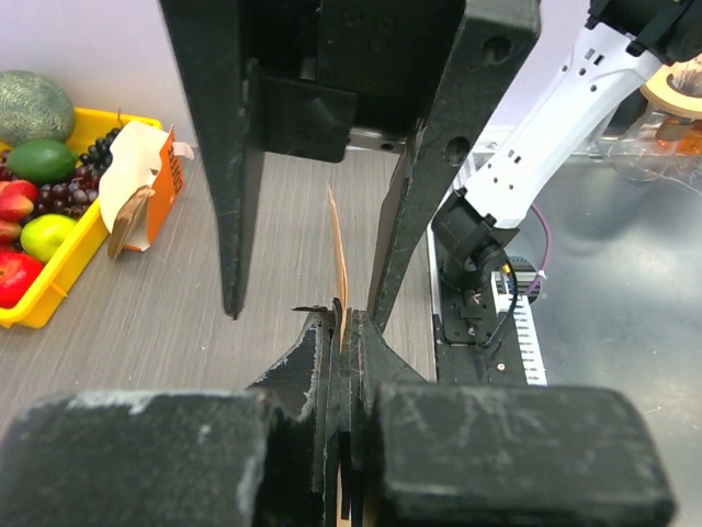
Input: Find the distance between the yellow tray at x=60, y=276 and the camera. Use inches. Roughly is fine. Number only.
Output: 22
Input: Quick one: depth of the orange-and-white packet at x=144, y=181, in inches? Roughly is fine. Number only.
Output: 24
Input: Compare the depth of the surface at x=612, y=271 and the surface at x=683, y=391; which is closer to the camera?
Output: surface at x=683, y=391
